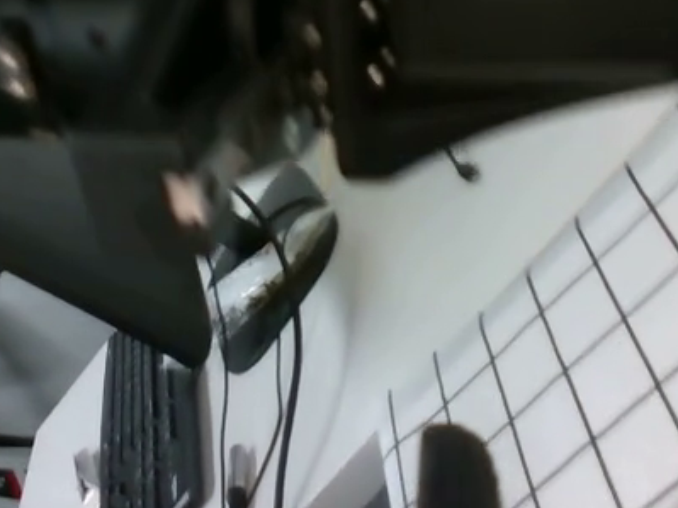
Operator: How much more remote from the camera is the spot at pixel (x=396, y=434) than the spot at pixel (x=432, y=468) in centimetres?
Robot: about 52.4 cm
Operator: What's the depth to the keyboard at (x=146, y=432) in centimetres?
Robot: about 102.0 cm
Operator: Which is nearer to the camera, would you say: the spot at pixel (x=337, y=413) or the spot at pixel (x=651, y=281)?
Robot: the spot at pixel (x=651, y=281)
Operator: Can you tell how far the spot at pixel (x=376, y=259) is from the camera in centimetres?
Robot: about 77.3 cm
Operator: The spot at pixel (x=230, y=398) — depth in centimetres?
Robot: about 89.6 cm
Operator: What's the depth of the spot at pixel (x=536, y=235) in this frame in centimetres?
Robot: about 60.0 cm
